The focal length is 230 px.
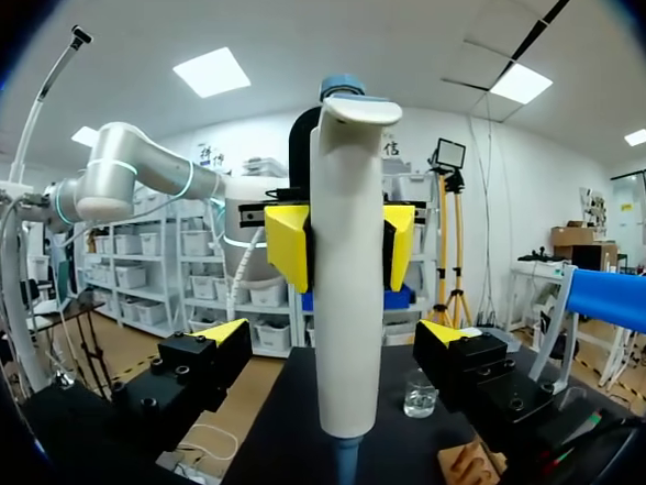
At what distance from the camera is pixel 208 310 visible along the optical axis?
2.305 meters

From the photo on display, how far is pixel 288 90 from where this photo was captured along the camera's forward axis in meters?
2.044

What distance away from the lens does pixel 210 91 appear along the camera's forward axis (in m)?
1.792

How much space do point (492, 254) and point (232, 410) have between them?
2908 mm

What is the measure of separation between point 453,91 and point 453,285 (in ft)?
6.849

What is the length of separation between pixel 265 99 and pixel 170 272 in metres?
2.301

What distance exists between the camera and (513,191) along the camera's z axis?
211.2cm

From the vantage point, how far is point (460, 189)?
5.623 ft

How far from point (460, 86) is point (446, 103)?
0.384 m

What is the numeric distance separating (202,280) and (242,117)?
198.6cm

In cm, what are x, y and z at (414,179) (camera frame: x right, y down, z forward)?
(73.5, -50.6, 171.9)

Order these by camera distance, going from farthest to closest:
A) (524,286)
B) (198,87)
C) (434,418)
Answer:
(524,286) > (198,87) > (434,418)

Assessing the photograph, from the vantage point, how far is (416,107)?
2225 millimetres

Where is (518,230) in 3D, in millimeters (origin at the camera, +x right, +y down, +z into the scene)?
(2390, -146, 2106)

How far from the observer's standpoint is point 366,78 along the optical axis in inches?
71.55

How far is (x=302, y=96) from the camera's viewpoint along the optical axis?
215.4 cm

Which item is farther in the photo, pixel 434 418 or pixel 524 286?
pixel 524 286

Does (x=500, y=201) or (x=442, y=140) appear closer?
(x=442, y=140)

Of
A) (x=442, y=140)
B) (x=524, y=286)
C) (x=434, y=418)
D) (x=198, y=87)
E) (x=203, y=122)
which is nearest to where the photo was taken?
(x=434, y=418)

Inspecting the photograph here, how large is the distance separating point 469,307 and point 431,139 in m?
1.953

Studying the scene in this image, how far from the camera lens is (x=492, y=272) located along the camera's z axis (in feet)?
7.049

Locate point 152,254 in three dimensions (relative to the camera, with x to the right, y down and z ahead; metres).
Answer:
(-1.813, 0.129, 1.968)

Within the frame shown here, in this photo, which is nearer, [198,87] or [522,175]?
[198,87]
